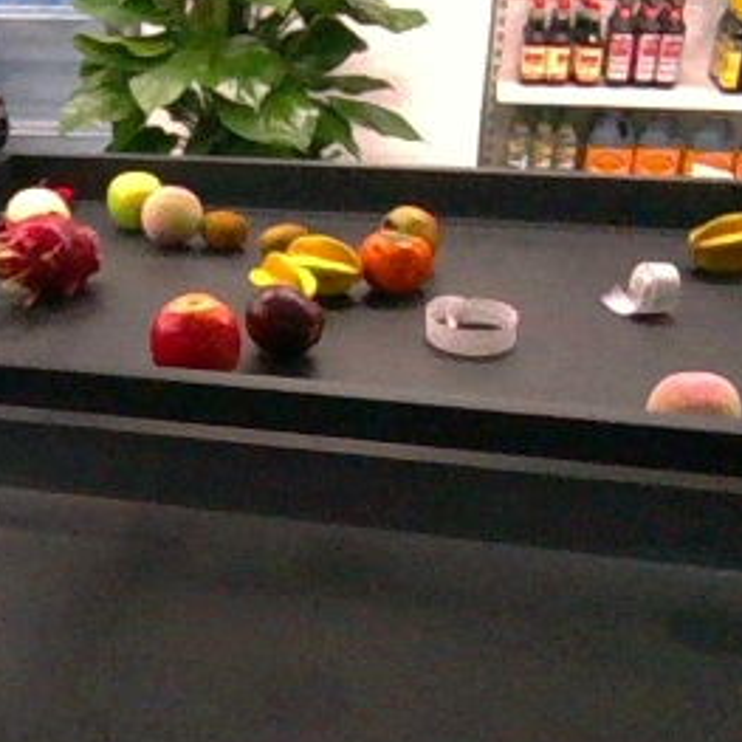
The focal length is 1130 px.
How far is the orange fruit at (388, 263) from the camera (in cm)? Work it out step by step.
Physical span ~ 8.3 cm
Opposite edges: (362, 263), (433, 263)
Span in the image = 433 - 362 = 71 px
Distance from the camera = focal length * physical span / span in the image = 1130 * 8.3 / 71 = 132.1 cm
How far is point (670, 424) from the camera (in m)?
0.925
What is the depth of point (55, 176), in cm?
167.0
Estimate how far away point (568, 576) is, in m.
0.860
